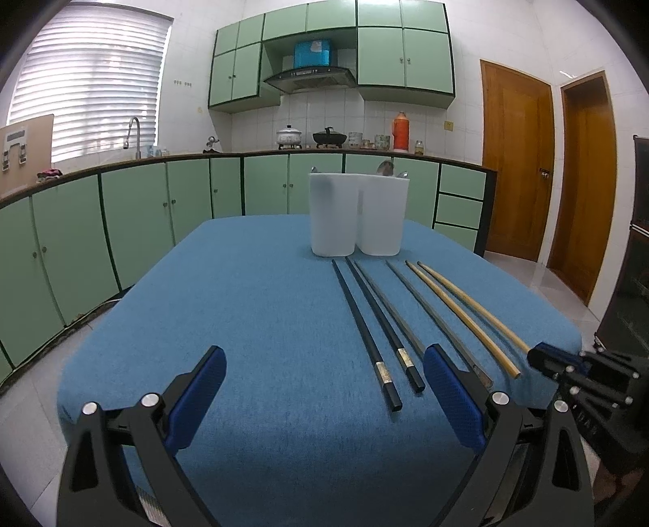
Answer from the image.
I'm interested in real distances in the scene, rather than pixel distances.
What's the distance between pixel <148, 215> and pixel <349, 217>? ~1.4 meters.
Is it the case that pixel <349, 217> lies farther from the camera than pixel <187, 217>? No.
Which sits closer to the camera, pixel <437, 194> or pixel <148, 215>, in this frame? Pixel <148, 215>.
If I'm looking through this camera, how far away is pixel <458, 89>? ~1.6 meters.
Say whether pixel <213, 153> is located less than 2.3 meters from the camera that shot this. Yes.
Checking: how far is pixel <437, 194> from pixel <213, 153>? ~1.7 meters.
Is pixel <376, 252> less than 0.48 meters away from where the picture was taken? Yes.
